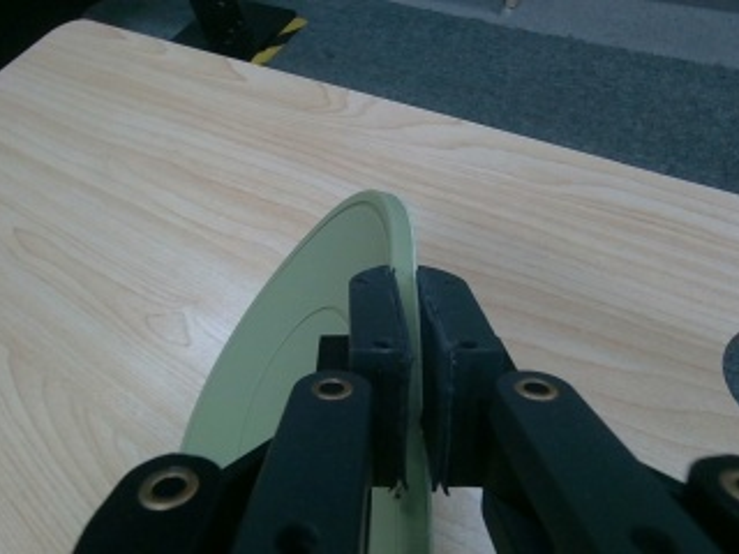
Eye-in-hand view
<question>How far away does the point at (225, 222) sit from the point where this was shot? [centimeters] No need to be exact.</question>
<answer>28cm</answer>
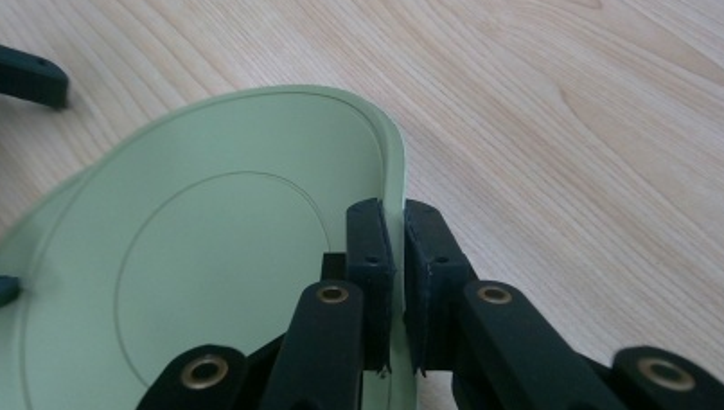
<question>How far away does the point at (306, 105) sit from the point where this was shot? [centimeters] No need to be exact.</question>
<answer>15cm</answer>
